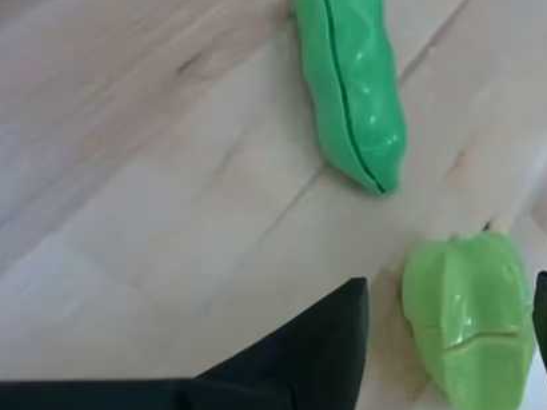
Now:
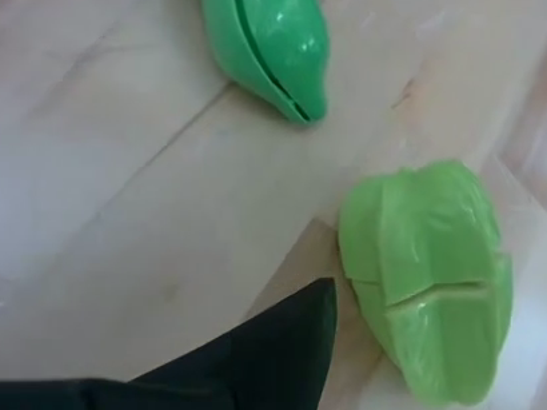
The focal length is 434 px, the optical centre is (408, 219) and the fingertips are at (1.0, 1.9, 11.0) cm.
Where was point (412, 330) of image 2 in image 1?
[460, 366]
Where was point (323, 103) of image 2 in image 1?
[397, 182]
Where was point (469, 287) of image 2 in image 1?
[506, 336]
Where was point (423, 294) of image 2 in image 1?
[470, 339]
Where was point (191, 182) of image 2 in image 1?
[299, 241]
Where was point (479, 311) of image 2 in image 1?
[512, 355]
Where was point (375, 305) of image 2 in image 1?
[432, 344]
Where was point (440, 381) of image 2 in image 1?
[477, 405]
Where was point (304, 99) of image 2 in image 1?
[384, 179]
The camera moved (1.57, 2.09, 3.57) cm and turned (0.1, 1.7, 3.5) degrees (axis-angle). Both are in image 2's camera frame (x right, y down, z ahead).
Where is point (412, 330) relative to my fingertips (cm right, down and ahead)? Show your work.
In image 1: (460, 366)
Lens distortion: small
With the camera's turn undone = (460, 366) rotated by (-0.1, -1.7, -3.5) degrees = (456, 363)
Disparity in x = 456 − 412 = 44 px
Pixels from centre = 456 − 408 = 48 px
Depth = (focal length × move right − pixels from centre × move ahead) / disparity = (434 × 1.57 − 48 × 3.57) / 44 = (681.38 − 171.36) / 44 = 510.02 / 44 = 11.6 cm
Right of the camera = (x − centre x) × depth / focal length = (412 − 408) × 11.6 / 434 = 0.1 cm
Down from the camera = (y − centre y) × depth / focal length = (330 − 219) × 11.6 / 434 = 3.0 cm
From the fingertips = (right, down, depth) − fingertips = (0.1, 3.0, 11.6) − (1.0, 1.9, 11.0) = (-0.9, 1.1, 0.6) cm
Would the fingertips close on that exact spot? maybe
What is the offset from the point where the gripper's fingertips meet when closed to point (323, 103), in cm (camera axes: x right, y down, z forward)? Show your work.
In image 1: (397, 182)
Lens distortion: small
With the camera's turn undone = (397, 182) rotated by (-0.1, -1.7, -3.5) degrees = (382, 184)
Disparity in y = 184 − 103 = 81 px
Pixels from centre = 184 − 219 = -35 px
Depth = (focal length × move down − pixels from centre × move ahead) / disparity = (434 × 2.09 − (-35) × 3.57) / 81 = (907.06 − (-124.95)) / 81 = 1032.01 / 81 = 12.7 cm
Right of the camera = (x − centre x) × depth / focal length = (323 − 408) × 12.7 / 434 = -2.5 cm
Down from the camera = (y − centre y) × depth / focal length = (103 − 219) × 12.7 / 434 = -3.4 cm
From the fingertips = (right, down, depth) − fingertips = (-2.5, -3.4, 12.7) − (1.0, 1.9, 11.0) = (-3.5, -5.3, 1.7) cm
Would the fingertips close on that exact spot? no
